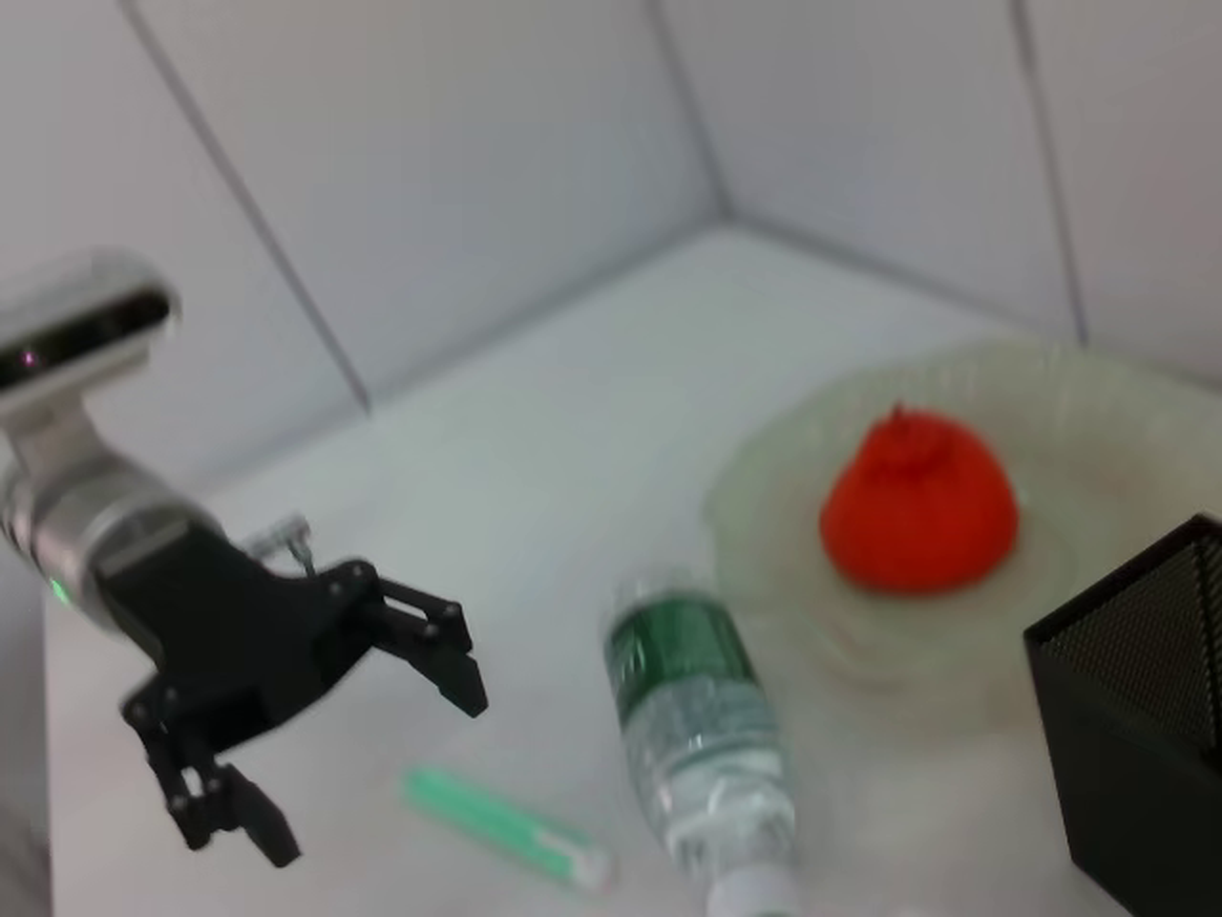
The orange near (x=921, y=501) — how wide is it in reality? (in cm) 7.8
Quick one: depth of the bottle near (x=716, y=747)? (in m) 0.412
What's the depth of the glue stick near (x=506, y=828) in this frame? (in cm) 47.4
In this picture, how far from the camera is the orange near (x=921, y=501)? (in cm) 49.5
